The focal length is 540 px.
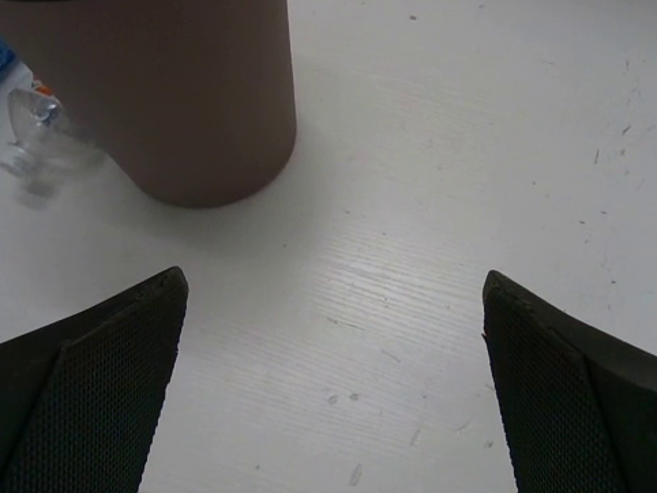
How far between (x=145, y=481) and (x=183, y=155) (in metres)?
0.22

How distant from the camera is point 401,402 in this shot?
385 mm

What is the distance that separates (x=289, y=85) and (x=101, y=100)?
14.0 centimetres

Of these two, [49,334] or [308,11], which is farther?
[308,11]

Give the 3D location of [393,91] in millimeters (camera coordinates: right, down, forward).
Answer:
(61, -146, 494)

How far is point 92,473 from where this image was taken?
0.337 ft

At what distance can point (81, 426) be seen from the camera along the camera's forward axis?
9.8cm

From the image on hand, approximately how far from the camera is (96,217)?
45.7 centimetres

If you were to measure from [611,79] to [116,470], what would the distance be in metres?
0.53

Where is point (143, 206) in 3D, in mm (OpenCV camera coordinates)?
(-156, -34, 459)

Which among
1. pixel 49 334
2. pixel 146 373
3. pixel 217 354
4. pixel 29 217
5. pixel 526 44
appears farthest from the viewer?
pixel 526 44

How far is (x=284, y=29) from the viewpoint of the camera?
13.13 inches

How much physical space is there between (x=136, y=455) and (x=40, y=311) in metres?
0.35

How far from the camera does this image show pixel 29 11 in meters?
0.23

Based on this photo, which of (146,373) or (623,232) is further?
(623,232)

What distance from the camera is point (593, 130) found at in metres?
0.47

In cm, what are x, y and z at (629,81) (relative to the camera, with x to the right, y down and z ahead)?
(28.8, -15.8, 48.7)

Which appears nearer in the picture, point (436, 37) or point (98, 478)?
point (98, 478)

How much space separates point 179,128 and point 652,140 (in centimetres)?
40.5

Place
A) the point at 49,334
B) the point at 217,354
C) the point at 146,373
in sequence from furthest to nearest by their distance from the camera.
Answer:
the point at 217,354 > the point at 146,373 > the point at 49,334

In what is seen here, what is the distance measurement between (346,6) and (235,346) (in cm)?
36.2

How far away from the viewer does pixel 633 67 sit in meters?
0.49

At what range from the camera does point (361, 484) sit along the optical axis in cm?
36.6
